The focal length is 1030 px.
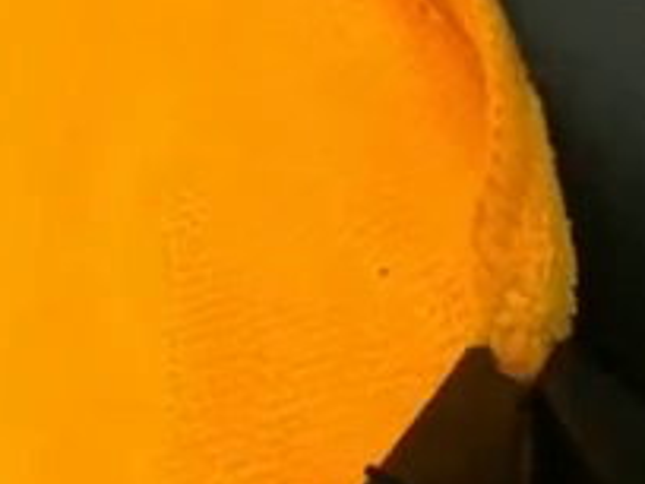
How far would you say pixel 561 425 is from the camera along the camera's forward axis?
8.4cm

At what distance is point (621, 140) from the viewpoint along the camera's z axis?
145mm

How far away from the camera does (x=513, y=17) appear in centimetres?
15.1

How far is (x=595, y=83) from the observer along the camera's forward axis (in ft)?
0.48

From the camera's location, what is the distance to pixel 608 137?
14.5 centimetres
